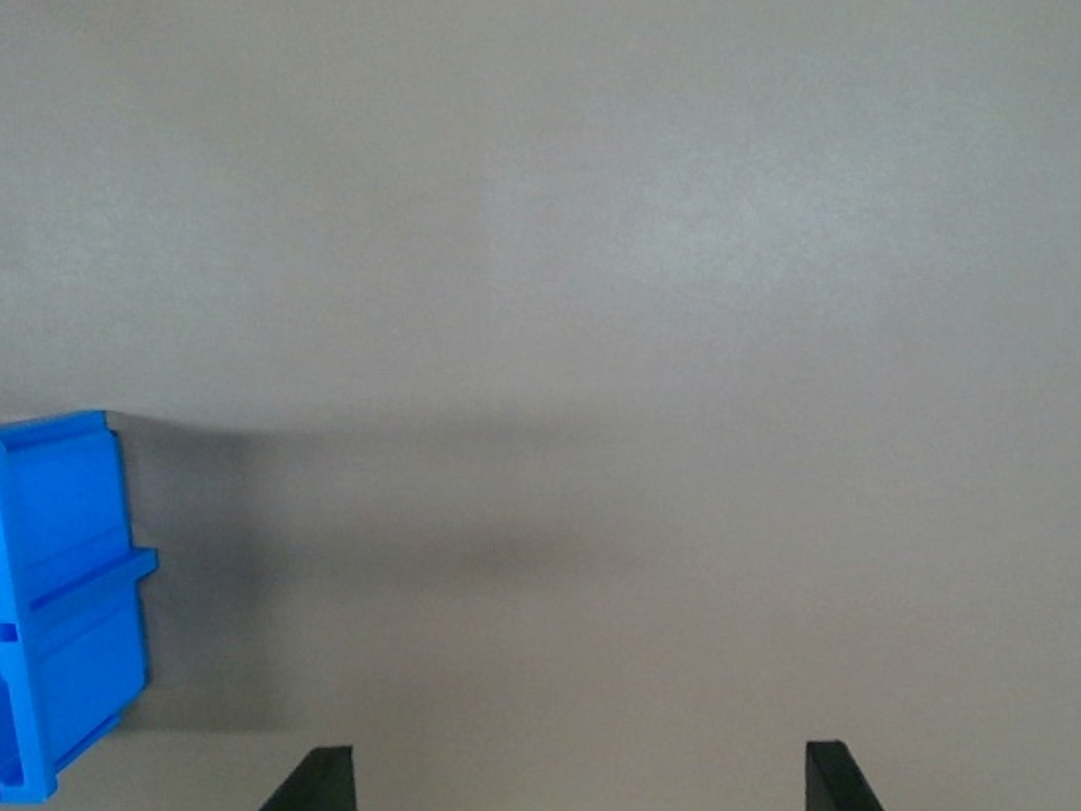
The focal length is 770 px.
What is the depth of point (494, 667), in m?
0.662
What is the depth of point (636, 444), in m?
0.619
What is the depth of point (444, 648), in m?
0.657
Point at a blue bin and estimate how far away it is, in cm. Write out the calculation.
Location: (68, 563)
Edge pixels: (76, 415), (76, 756)
Span in pixels = 756 - 415 = 341 px
Actual span ≈ 25.6 cm
Distance = focal length * actual span / span in pixels = 770 * 25.6 / 341 = 57.8 cm
